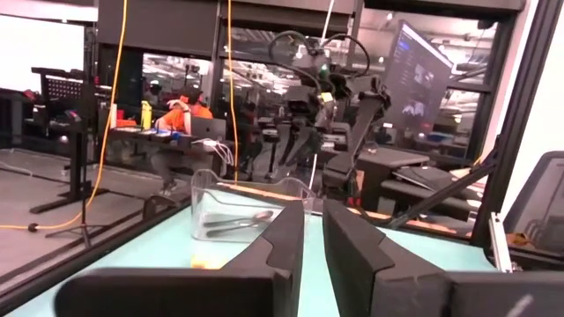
Q1. Let me know the depth of pixel (331, 205). Use metres. Answer in a sentence.
A1. Looking through the camera, pixel (331, 205) is about 0.10 metres away.

Q2. Let me know the depth of pixel (372, 214). Use metres. Answer in a sentence.
A2. Looking through the camera, pixel (372, 214) is about 0.93 metres away.

Q3. Let me know the depth of pixel (33, 51). Use metres. Answer in a sentence.
A3. Looking through the camera, pixel (33, 51) is about 3.70 metres away.

Q4. Let me know the depth of pixel (483, 47). Use metres. Answer in a sentence.
A4. Looking through the camera, pixel (483, 47) is about 3.23 metres away.

Q5. Let me know the depth of pixel (226, 65). Use metres. Answer in a sentence.
A5. Looking through the camera, pixel (226, 65) is about 3.74 metres away.

Q6. Let me know the depth of pixel (186, 149). Use metres. Answer in a sentence.
A6. Looking through the camera, pixel (186, 149) is about 2.35 metres away.

